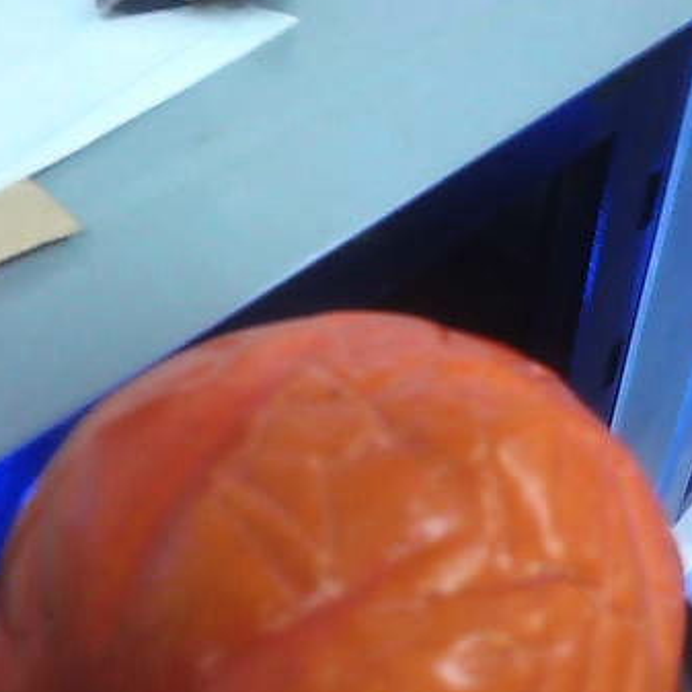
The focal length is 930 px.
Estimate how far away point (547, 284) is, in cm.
31.5
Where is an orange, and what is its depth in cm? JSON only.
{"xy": [343, 536], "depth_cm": 7.1}
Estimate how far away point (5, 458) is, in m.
0.13
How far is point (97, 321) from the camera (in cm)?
15.2
